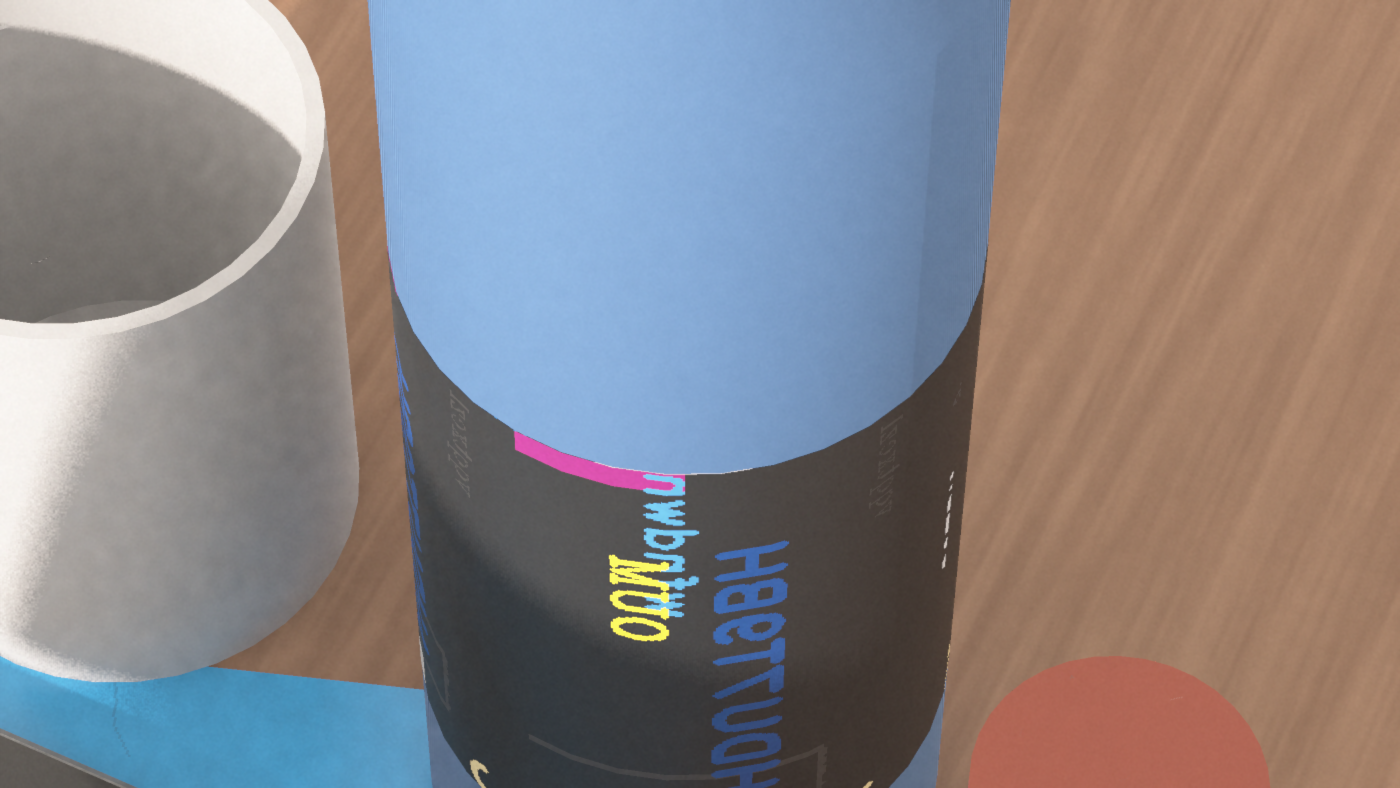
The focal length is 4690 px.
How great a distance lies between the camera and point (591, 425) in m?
0.66

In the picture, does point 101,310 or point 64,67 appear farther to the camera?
point 101,310

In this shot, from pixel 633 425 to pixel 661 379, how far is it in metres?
0.01

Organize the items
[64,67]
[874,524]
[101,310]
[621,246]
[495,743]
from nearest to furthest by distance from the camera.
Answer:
[621,246] → [874,524] → [495,743] → [64,67] → [101,310]

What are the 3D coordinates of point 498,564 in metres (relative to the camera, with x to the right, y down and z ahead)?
(-0.030, 0.025, 0.701)

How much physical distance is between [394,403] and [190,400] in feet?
0.33

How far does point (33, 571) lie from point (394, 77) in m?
0.20

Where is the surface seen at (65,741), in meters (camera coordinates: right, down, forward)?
(-0.110, 0.060, 0.816)

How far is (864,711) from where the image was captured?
736 millimetres

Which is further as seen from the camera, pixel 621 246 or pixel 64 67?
pixel 64 67

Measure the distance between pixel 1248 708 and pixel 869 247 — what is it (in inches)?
8.58

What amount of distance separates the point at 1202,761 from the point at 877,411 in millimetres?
202

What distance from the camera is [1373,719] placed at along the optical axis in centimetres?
82.1

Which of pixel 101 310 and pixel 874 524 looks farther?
pixel 101 310

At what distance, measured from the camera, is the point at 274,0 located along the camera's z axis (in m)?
0.91

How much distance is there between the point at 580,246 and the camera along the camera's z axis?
0.62 meters

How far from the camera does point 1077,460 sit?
85.1 centimetres

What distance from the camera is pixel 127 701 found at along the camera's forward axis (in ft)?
2.69

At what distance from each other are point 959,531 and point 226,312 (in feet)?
0.40

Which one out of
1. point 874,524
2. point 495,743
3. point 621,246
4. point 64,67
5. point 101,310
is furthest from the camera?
point 101,310

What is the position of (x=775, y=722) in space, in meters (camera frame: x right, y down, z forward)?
(0.012, 0.051, 0.723)

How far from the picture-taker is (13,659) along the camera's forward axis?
2.704ft

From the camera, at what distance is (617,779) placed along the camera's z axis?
736 millimetres
